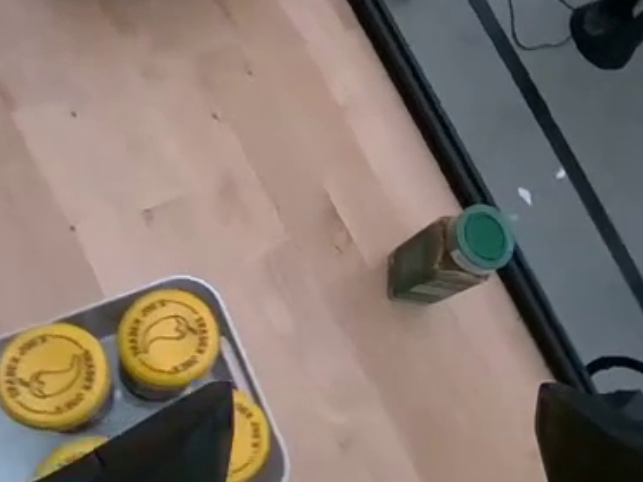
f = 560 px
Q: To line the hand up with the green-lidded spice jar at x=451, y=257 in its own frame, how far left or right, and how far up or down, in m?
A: right: 0.067 m and down: 0.043 m
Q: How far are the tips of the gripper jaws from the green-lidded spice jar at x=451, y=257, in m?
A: 0.275 m
